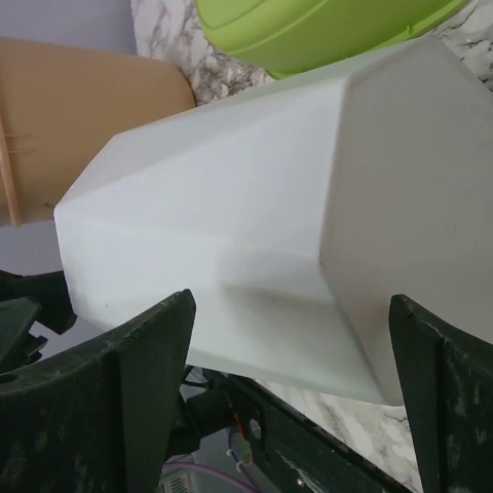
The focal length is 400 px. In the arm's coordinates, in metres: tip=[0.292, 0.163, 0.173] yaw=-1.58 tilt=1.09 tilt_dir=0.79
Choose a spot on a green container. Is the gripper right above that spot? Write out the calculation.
Green container: at (285, 36)
Going straight down, the gripper lands at: (289, 302)
Error right in the picture ~ -0.137 m
Error up in the picture ~ 0.139 m
Picture right, in the arm's axes = (cos(yaw), sin(yaw)) = (cos(-1.58), sin(-1.58)) = (-0.009, -1.000)
Picture up, in the arm's axes = (-sin(yaw), cos(yaw)) = (1.000, -0.009)
Move = error right * picture right + error up * picture up = -0.137 * (-0.009, -1.000) + 0.139 * (1.000, -0.009) = (0.140, 0.136) m
New position = tip + move = (0.292, 0.163) + (0.140, 0.136) = (0.432, 0.299) m
Length of the move = sqrt(0.140**2 + 0.136**2) = 0.195 m
Lined up (within 0.02 m)? 0.195 >= 0.02, so no
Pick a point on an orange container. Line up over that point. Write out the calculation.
Orange container: at (49, 102)
Going straight down, the gripper lands at: (289, 302)
Error right in the picture ~ -0.426 m
Error up in the picture ~ 0.124 m
Picture right, in the arm's axes = (cos(yaw), sin(yaw)) = (cos(-1.58), sin(-1.58)) = (-0.009, -1.000)
Picture up, in the arm's axes = (-sin(yaw), cos(yaw)) = (1.000, -0.009)
Move = error right * picture right + error up * picture up = -0.426 * (-0.009, -1.000) + 0.124 * (1.000, -0.009) = (0.128, 0.425) m
New position = tip + move = (0.292, 0.163) + (0.128, 0.425) = (0.420, 0.588) m
Length of the move = sqrt(0.128**2 + 0.425**2) = 0.444 m
Lined up before the move (within 0.02 m)? 0.444 >= 0.02, so no
